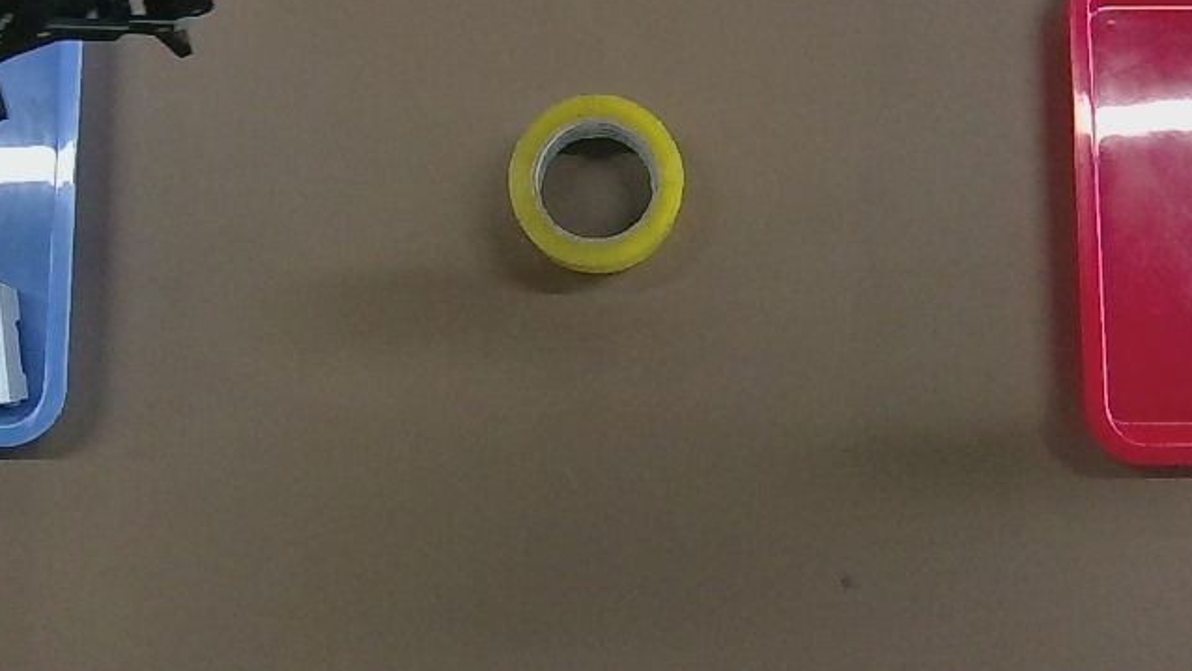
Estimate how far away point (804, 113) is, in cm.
87.0
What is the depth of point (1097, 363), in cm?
82.5
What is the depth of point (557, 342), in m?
0.85
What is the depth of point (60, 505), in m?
0.84
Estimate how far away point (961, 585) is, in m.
0.84
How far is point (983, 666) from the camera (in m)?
0.83
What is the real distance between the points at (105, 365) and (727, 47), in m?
0.47
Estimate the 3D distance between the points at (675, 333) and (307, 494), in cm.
26.5
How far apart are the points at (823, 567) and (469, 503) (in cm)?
23.5
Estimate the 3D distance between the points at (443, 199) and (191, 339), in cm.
19.1
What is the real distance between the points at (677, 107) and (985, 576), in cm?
37.1
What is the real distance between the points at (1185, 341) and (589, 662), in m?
0.45
